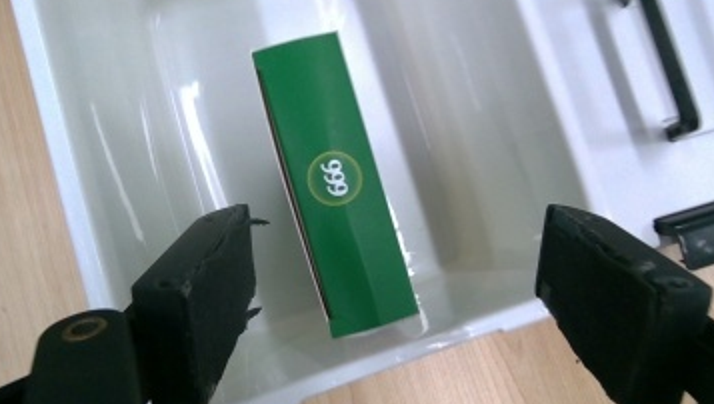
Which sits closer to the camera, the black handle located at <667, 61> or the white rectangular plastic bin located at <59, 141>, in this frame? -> the white rectangular plastic bin
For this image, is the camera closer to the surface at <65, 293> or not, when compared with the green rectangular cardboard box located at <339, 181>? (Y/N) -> N
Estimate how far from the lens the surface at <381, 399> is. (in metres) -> 0.262 metres
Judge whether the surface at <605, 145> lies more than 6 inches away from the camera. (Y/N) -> Y
